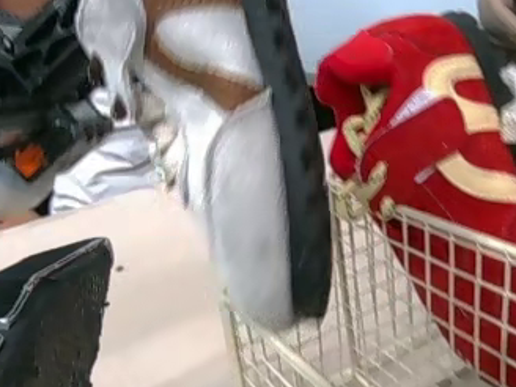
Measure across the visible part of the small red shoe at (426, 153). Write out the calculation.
Physical size ≈ 15.1 cm
Endpoints: (390, 20), (490, 381)
Apparent size = sqrt((490 - 390)^2 + (381 - 20)^2) = 375 px
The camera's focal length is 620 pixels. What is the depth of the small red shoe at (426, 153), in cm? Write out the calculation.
Depth = focal length * physical size / apparent size = 620 * 15.1 / 375 = 25.0 cm
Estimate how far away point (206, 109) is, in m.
0.18
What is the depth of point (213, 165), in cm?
17.5
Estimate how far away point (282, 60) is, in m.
0.17
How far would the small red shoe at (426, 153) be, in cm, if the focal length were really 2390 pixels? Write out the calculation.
Depth = focal length * physical size / apparent size = 2390 * 15.1 / 375 = 96.2 cm
